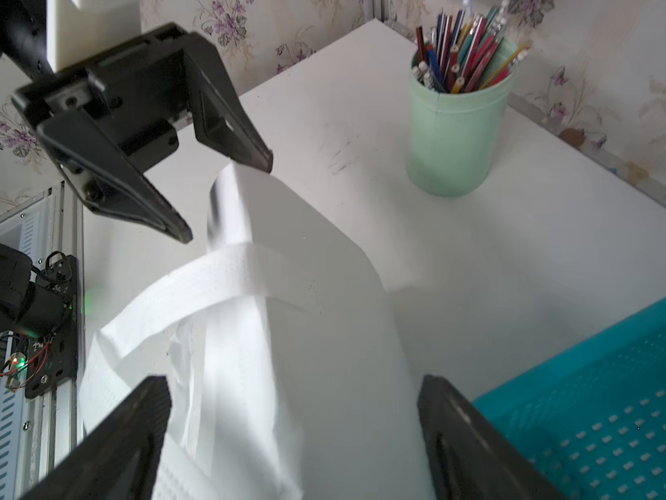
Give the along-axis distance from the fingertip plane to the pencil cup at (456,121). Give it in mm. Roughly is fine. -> Still 276mm.
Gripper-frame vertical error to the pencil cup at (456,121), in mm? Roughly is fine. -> It's 13mm up.
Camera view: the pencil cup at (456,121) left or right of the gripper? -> My answer: right.
